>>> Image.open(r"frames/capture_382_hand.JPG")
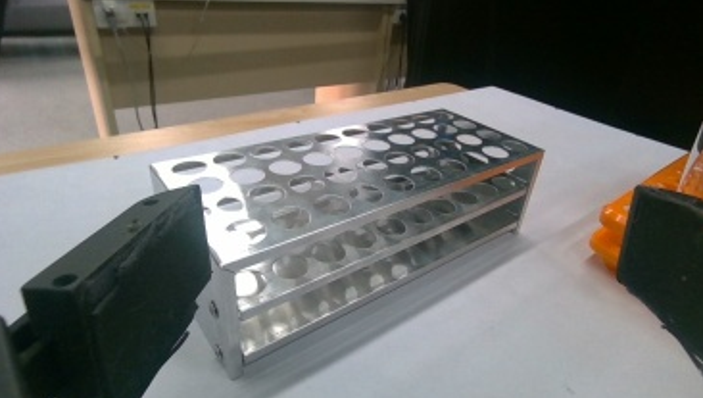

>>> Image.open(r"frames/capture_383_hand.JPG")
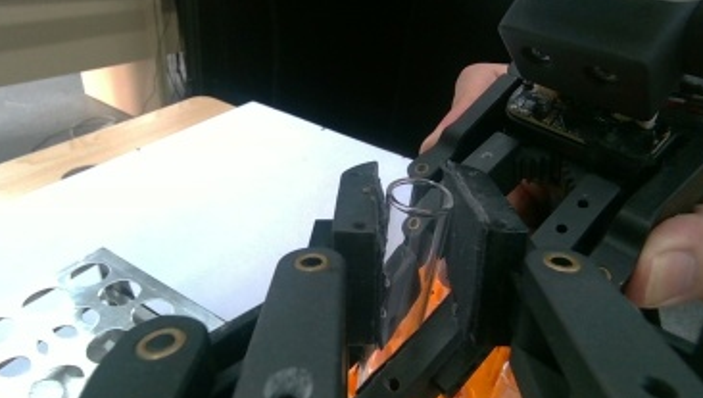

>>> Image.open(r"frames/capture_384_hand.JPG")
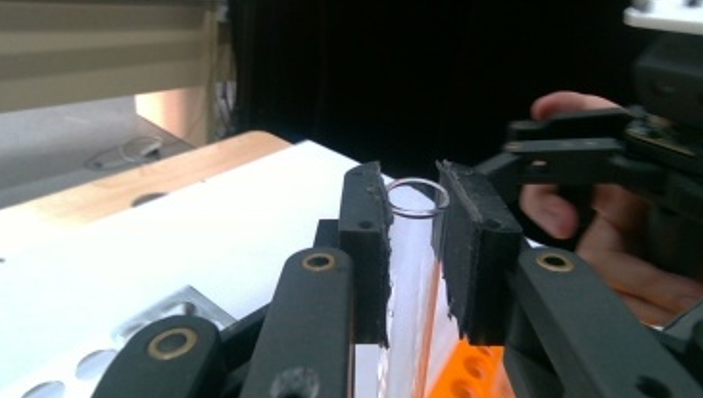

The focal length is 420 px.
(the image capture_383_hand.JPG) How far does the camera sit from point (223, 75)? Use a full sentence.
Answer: Point (223, 75) sits 143.6 centimetres from the camera.
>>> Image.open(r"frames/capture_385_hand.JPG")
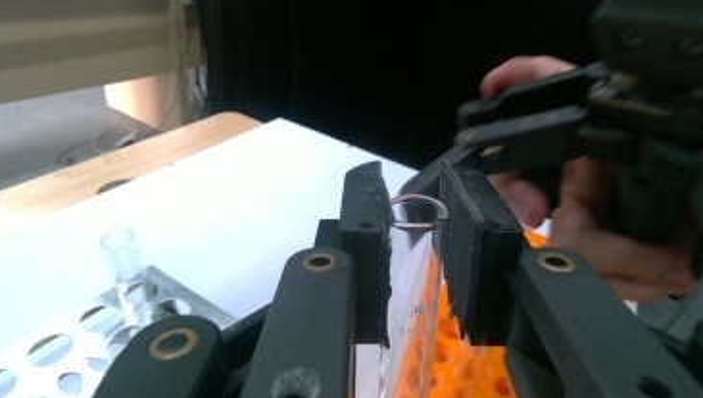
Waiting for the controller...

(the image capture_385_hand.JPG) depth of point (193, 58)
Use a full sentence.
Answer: Looking through the camera, point (193, 58) is about 168.4 centimetres away.
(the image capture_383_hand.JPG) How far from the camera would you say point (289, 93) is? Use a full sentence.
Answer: The distance from the camera to point (289, 93) comes out to 141.7 centimetres.
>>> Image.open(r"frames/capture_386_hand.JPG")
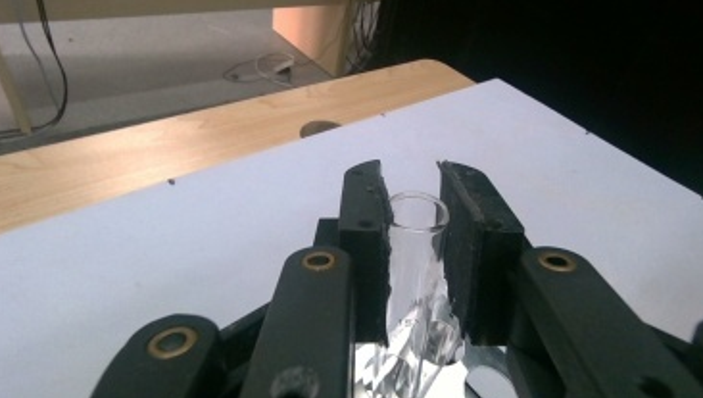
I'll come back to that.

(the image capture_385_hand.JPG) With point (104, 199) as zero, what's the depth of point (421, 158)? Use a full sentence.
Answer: How much farther point (421, 158) is than point (104, 199) from the camera: 81.8 centimetres.
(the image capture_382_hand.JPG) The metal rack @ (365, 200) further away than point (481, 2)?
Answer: no
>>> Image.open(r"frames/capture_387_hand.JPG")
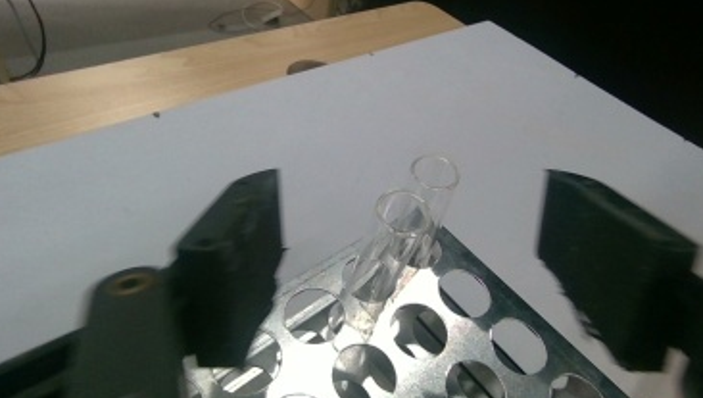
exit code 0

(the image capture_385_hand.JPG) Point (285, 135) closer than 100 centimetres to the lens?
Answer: yes
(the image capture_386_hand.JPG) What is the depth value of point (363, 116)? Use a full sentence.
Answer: Looking through the camera, point (363, 116) is about 42.9 centimetres away.
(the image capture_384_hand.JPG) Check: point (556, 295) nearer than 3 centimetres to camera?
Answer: no
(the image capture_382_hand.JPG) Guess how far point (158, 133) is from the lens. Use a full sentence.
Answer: The distance from the camera to point (158, 133) is 50.2 centimetres.
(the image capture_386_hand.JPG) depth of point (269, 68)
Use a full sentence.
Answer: In camera coordinates, point (269, 68) has a depth of 186.5 centimetres.
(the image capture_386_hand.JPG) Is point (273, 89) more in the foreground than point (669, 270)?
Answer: no
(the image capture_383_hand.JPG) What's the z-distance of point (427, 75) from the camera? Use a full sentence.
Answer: Measured from the camera, point (427, 75) is 111.5 centimetres away.
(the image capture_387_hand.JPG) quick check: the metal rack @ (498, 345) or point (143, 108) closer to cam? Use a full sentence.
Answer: Between the metal rack @ (498, 345) and point (143, 108), the one more in the foreground is the metal rack @ (498, 345).
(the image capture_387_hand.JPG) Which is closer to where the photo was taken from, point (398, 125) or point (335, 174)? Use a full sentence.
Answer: Of point (335, 174) and point (398, 125), the one nearer the lens is point (335, 174).
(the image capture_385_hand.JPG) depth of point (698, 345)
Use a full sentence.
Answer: Point (698, 345) sits 5.6 centimetres from the camera.
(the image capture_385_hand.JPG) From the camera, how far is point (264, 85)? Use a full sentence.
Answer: Point (264, 85) is at a depth of 145.8 centimetres.
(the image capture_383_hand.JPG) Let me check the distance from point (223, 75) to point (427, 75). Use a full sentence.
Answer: The real-world distance between point (223, 75) and point (427, 75) is approximately 72.2 centimetres.
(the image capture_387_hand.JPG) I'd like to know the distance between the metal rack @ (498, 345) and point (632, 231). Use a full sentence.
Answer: Point (632, 231) lies at a distance from the metal rack @ (498, 345) of about 7.6 centimetres.
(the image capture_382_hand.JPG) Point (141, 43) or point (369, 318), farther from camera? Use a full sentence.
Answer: Between point (141, 43) and point (369, 318), the greater distance from the camera belongs to point (141, 43).
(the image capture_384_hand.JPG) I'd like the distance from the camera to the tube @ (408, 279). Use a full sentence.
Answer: The photo places the tube @ (408, 279) at a depth of 9.6 centimetres.
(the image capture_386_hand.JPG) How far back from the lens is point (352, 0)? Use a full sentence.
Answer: Point (352, 0) appears at a camera distance of 162.2 centimetres.
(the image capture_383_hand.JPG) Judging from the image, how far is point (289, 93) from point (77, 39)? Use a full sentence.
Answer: A straight line from point (289, 93) to point (77, 39) would be 78.1 centimetres long.
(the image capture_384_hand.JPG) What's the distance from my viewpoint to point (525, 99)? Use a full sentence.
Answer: The distance from the camera to point (525, 99) is 102.4 centimetres.
